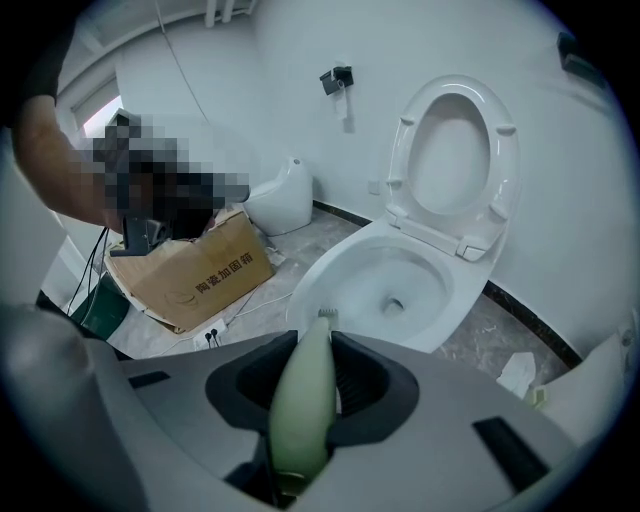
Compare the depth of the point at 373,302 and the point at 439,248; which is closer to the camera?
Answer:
The point at 439,248.
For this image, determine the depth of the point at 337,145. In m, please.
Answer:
Approx. 0.966 meters.
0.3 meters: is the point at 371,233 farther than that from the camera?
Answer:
Yes.
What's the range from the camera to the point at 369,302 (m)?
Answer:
Approx. 0.507 meters.
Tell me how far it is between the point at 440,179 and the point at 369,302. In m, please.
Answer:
Approx. 0.450 meters.
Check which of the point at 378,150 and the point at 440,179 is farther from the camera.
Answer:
The point at 378,150.
